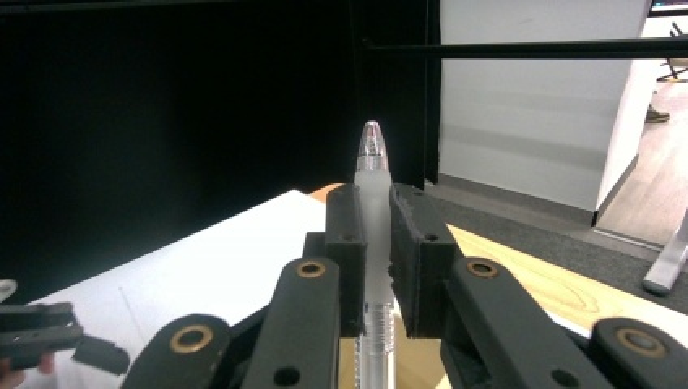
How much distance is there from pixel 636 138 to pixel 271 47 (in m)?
1.778

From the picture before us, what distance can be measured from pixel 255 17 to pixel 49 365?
935mm

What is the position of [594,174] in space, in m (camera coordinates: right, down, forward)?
(1.019, -0.080, 1.419)

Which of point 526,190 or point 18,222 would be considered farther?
point 526,190

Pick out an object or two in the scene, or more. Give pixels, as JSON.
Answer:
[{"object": "pen", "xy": [370, 153]}]

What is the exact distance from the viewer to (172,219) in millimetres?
942

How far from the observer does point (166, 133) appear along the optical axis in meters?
0.881

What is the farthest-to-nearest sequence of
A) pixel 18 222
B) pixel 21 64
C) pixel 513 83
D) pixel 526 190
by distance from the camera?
pixel 526 190, pixel 513 83, pixel 18 222, pixel 21 64

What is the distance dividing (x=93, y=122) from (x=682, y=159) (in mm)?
2676

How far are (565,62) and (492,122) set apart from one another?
382 millimetres

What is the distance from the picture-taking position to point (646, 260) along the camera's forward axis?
1297 millimetres

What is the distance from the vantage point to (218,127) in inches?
38.24

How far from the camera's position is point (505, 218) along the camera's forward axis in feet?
5.390

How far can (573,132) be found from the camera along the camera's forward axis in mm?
1417

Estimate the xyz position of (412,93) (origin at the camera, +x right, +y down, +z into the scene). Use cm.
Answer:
(26.3, -38.1, 133.2)

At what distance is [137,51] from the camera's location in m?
0.793

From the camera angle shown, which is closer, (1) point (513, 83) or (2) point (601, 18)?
(2) point (601, 18)

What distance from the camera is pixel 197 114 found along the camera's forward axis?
92.3cm
